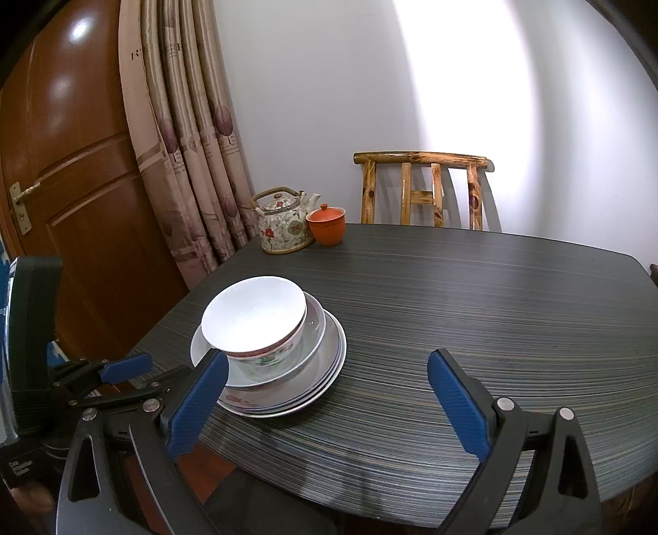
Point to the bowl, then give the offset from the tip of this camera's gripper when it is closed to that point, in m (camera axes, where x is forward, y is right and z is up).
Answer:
(253,315), offset (0.139, -0.078, -0.002)

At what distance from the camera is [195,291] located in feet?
1.644

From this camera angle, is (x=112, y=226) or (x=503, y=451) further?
(x=112, y=226)

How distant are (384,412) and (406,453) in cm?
5.3

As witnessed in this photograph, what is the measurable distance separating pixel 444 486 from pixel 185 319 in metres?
0.464

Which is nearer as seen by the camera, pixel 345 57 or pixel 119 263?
pixel 345 57

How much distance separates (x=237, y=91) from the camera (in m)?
0.753

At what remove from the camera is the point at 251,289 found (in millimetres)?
291

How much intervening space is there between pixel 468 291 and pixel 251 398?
34.1 centimetres

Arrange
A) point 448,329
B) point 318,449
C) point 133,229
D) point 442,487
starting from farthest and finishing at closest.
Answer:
1. point 133,229
2. point 448,329
3. point 318,449
4. point 442,487

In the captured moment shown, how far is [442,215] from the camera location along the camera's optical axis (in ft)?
2.106

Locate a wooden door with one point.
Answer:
[70, 177]

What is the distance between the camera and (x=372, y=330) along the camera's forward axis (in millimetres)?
338

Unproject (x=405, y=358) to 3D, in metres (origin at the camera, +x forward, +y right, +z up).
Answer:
(0.290, 0.096, -0.094)

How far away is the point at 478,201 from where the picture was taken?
560mm

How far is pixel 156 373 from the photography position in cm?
31.1

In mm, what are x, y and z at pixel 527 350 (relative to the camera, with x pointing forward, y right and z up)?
(248, 260, -91)

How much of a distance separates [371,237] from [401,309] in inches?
9.64

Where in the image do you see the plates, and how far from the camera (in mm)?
[325,371], 247 mm

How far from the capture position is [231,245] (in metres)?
0.973
